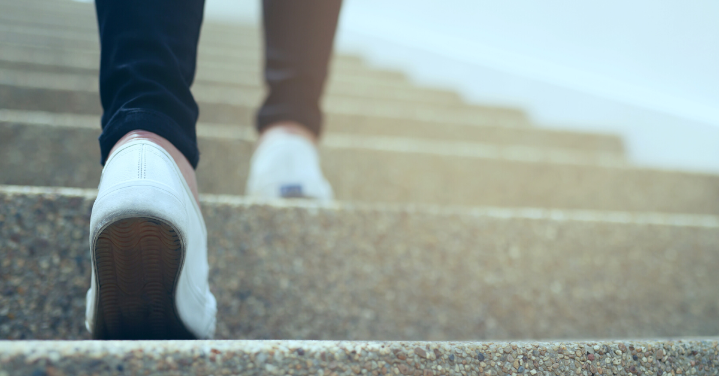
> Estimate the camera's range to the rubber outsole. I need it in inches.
about 16.8 inches
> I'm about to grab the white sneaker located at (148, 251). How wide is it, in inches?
about 3.3 inches
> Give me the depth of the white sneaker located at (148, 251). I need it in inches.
about 16.2 inches
